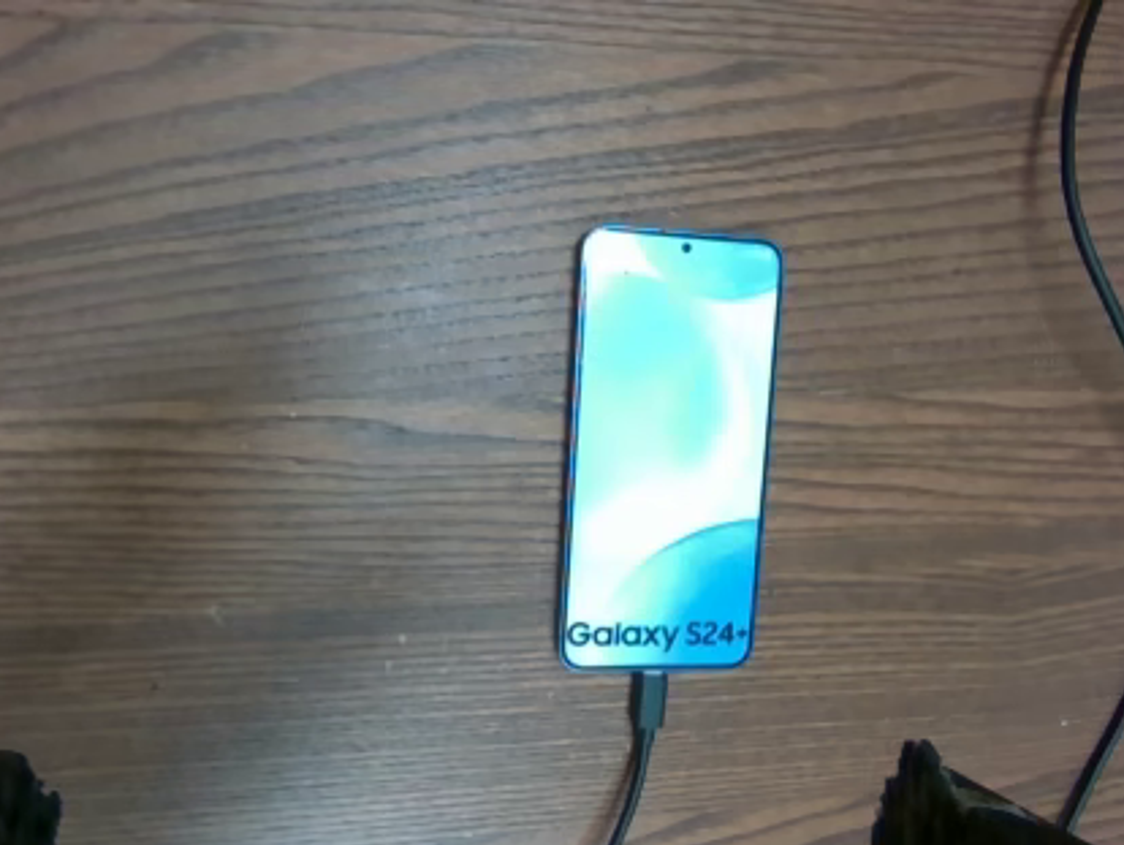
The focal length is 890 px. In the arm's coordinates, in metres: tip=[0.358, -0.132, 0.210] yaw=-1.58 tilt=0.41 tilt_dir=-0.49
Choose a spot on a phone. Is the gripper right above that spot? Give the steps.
Phone: at (680, 286)
Where the gripper would land: (347, 528)
Error right in the picture ≈ 0.115 m
Error up in the picture ≈ 0.085 m
Picture right, in the arm's axes = (cos(yaw), sin(yaw)) = (cos(-1.58), sin(-1.58)) = (-0.009, -1.000)
Picture up, in the arm's axes = (-sin(yaw), cos(yaw)) = (1.000, -0.009)
Move = error right * picture right + error up * picture up = 0.115 * (-0.009, -1.000) + 0.085 * (1.000, -0.009) = (0.084, -0.116) m
New position = tip + move = (0.358, -0.132) + (0.084, -0.116) = (0.442, -0.248) m
Length of the move = sqrt(0.084^2 + (-0.116)^2) = 0.143 m
Lined up (within 0.02 m)? 0.143 >= 0.02, so no
